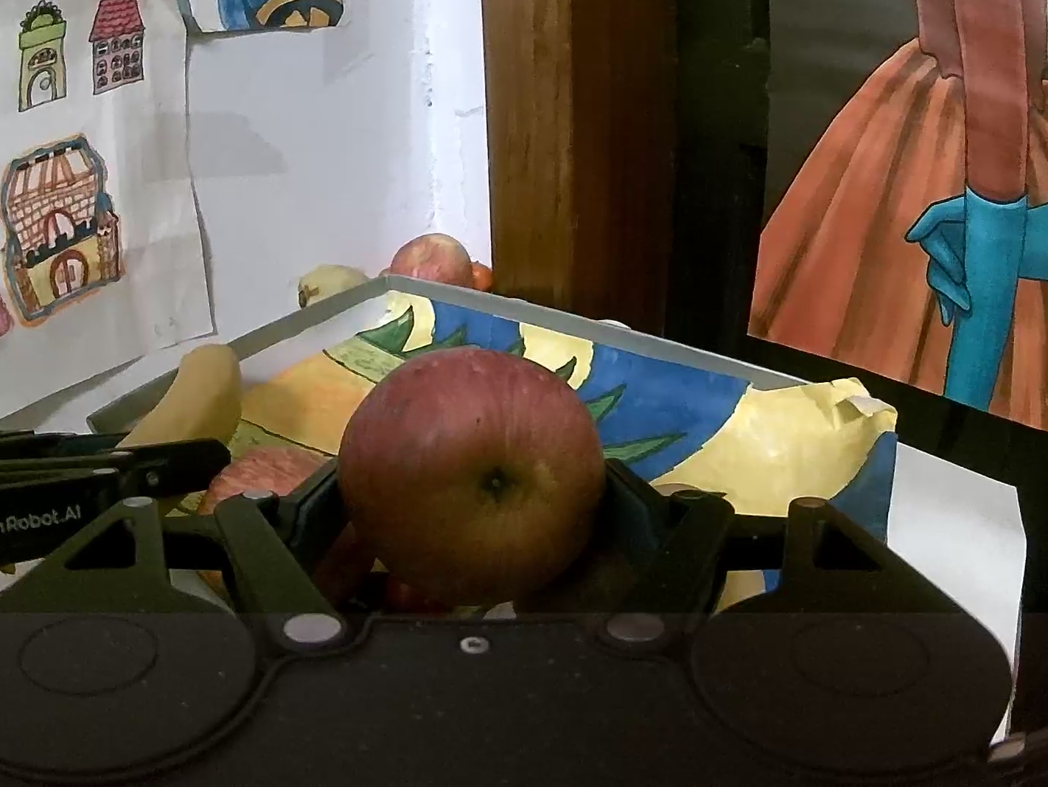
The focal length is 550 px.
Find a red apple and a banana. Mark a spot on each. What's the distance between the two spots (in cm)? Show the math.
Red apple: at (470, 462), depth ~ 10.6 cm
Banana: at (200, 406), depth ~ 20.4 cm
Gap in the image plane ~ 11.1 cm
Depth gap = 20.4 - 10.6 = 9.8 cm
Straight-line distance = sqrt(gap in the image plane**2 + depth gap**2) = sqrt(11.1**2 + 9.8**2) = 14.8 cm
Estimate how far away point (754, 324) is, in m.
0.561
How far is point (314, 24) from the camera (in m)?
0.353
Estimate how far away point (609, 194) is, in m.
0.447
